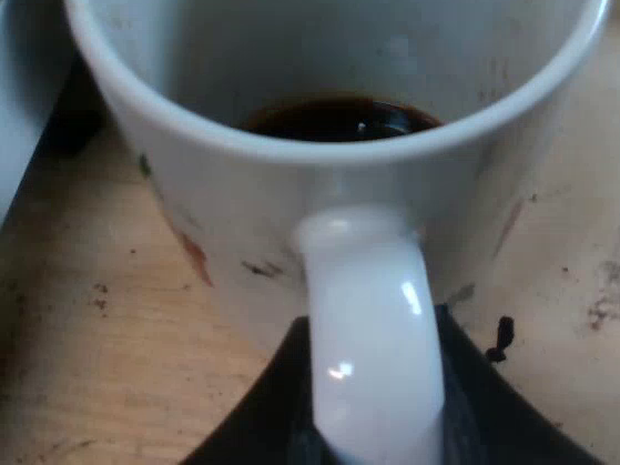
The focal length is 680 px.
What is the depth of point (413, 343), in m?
0.087
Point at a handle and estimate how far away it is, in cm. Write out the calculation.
Position in the image: (371, 331)
Edges: (310, 343), (437, 332)
Apparent size = sqrt((437 - 310)^2 + (343 - 332)^2) = 127 px
True size: about 1.7 cm
Distance = focal length * true size / apparent size = 680 * 1.7 / 127 = 9.1 cm
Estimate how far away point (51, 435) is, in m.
0.175
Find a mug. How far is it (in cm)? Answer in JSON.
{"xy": [332, 54], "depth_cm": 17.4}
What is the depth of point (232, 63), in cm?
16.2
